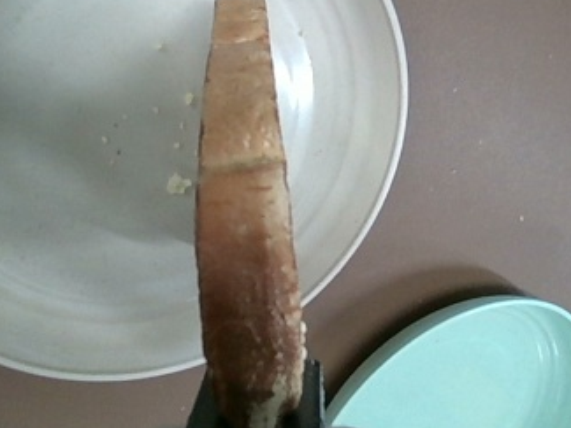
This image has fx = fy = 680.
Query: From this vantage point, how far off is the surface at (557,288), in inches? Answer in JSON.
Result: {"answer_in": 16.5}
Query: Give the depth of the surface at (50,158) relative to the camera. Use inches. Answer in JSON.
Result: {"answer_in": 9.7}
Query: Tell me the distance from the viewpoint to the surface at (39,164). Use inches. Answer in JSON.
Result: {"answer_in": 9.7}
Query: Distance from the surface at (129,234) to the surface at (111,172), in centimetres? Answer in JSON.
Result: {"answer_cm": 2.8}
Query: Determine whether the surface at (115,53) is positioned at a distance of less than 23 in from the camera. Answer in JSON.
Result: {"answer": true}
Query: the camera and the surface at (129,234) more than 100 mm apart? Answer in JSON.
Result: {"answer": true}
